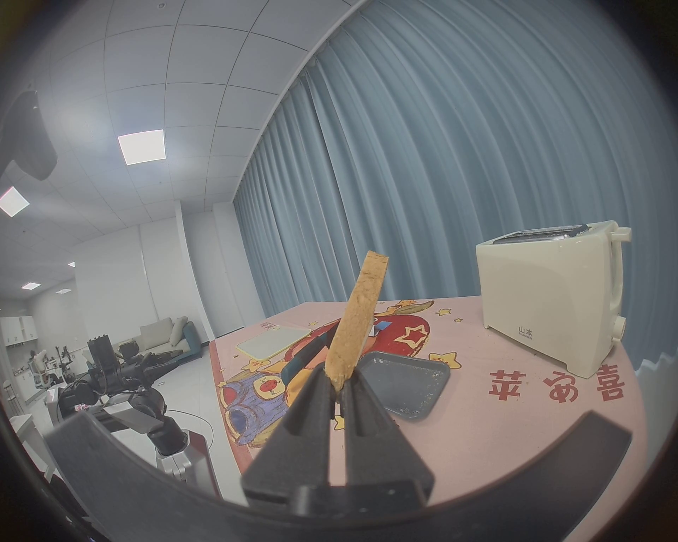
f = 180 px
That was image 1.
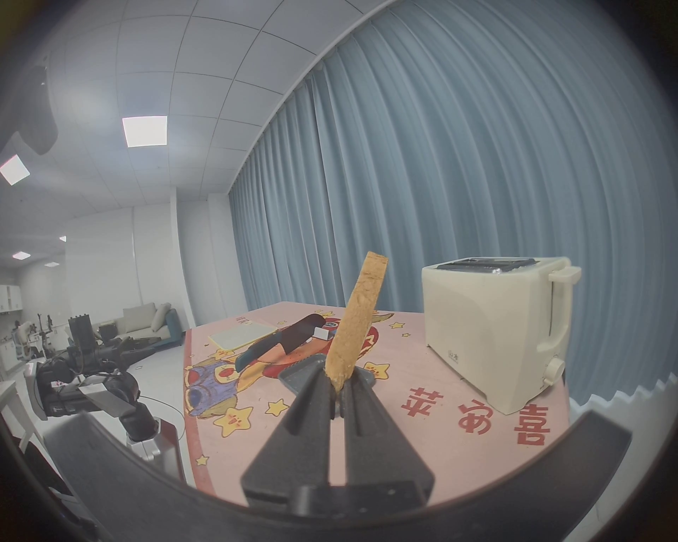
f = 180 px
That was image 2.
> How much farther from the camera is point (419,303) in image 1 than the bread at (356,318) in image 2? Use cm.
44.7 cm
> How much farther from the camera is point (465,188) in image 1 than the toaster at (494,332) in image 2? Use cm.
58.4 cm
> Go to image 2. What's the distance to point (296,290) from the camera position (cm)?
198.0 cm
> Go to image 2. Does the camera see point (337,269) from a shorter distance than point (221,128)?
Yes
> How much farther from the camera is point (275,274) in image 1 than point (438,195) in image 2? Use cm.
183.8 cm
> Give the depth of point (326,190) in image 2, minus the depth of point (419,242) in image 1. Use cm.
36.2 cm
